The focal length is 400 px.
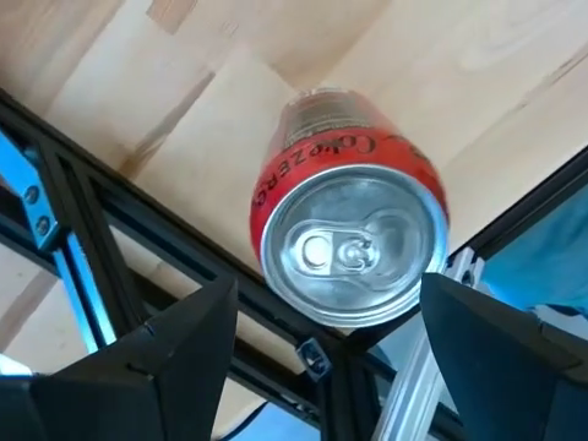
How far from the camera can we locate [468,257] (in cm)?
25.9

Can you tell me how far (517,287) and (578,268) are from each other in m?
0.066

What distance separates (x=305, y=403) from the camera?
0.964ft

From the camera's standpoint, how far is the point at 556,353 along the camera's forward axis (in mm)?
62

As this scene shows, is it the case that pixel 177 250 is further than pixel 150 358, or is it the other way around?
pixel 177 250

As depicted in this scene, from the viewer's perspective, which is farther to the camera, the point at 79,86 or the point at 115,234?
the point at 115,234

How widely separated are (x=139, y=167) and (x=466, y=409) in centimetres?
20.7

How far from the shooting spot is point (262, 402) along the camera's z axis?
32.1 centimetres

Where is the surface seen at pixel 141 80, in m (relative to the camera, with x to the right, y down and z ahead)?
(-0.080, -0.074, 0.209)

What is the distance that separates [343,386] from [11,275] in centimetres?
23.3

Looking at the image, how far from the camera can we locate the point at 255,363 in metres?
0.284

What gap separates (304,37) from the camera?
0.200 metres

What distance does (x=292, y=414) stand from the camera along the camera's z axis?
319mm

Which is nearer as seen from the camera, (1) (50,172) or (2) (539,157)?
(1) (50,172)

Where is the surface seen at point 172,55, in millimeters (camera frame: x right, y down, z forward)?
(-62, -84, 203)

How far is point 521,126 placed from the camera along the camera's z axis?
221 millimetres

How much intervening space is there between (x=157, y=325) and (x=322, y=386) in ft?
0.689

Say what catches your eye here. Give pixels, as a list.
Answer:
- red can [349,246]
